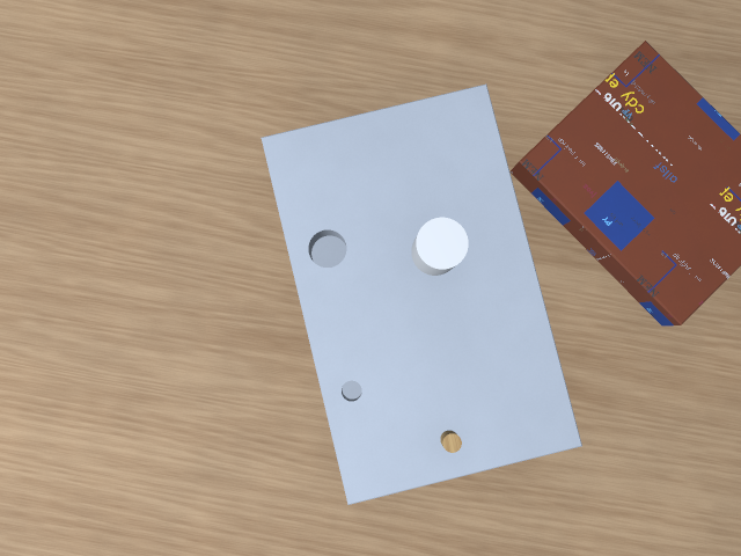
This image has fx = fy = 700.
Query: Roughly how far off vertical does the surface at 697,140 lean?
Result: Around 90 deg.
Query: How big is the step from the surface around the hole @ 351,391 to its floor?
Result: Around 12 mm.
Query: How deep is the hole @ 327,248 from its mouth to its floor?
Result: Around 19 mm.
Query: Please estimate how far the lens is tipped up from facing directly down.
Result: Around 5 deg.
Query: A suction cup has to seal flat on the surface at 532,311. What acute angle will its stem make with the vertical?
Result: Around 0 deg.
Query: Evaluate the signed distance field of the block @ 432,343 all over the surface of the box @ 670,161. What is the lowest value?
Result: Around 7 mm.
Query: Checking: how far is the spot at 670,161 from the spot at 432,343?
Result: Around 146 mm.
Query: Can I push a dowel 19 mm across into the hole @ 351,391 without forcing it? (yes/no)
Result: No.
